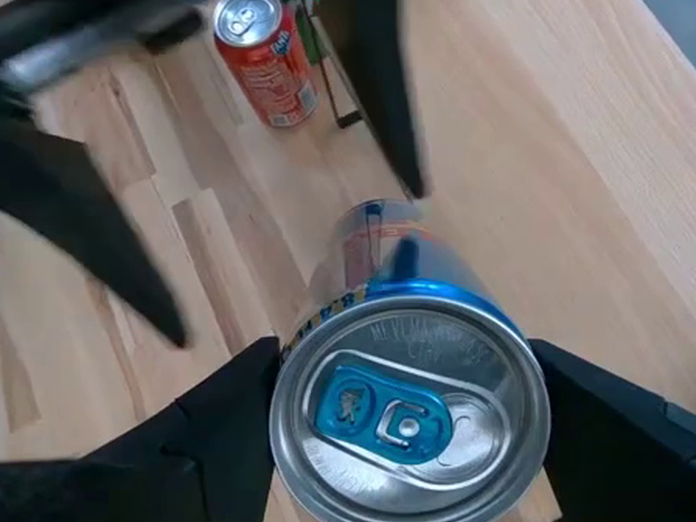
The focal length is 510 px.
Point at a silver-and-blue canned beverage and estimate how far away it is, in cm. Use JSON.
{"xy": [410, 412], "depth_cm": 8.7}
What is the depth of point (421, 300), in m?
0.086
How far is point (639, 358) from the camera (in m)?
0.279
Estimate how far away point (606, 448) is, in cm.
7.3
